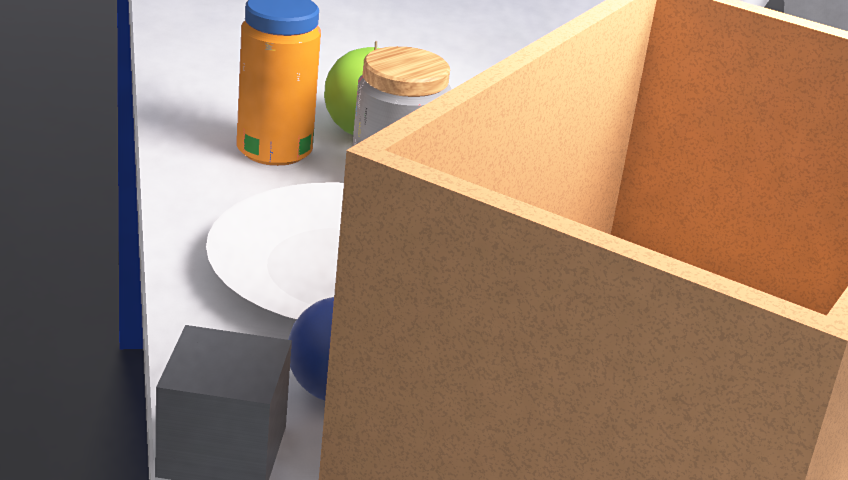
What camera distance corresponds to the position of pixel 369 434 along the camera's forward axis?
0.773 meters

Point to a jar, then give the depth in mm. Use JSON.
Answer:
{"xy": [278, 80], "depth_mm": 1113}

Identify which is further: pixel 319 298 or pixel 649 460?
pixel 319 298

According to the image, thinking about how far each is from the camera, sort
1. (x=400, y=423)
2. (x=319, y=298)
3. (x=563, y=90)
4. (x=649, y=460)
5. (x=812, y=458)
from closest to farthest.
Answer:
(x=812, y=458) < (x=649, y=460) < (x=400, y=423) < (x=563, y=90) < (x=319, y=298)

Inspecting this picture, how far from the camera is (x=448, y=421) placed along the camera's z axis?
2.419ft

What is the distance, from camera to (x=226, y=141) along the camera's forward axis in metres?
1.187

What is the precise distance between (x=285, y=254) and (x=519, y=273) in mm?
383

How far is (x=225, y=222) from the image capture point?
103.1cm

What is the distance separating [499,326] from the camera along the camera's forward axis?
0.694 metres

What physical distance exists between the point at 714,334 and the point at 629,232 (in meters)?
0.441

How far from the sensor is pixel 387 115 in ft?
3.564

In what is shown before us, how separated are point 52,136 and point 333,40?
150.6cm

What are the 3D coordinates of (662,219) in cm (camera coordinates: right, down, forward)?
(17.9, -1.5, 104.8)

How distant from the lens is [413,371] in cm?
73.7

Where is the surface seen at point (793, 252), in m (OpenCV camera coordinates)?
(0.265, 0.009, 1.001)

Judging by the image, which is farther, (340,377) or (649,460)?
(340,377)

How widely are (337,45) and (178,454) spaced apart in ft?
2.232

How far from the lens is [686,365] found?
64.4 centimetres
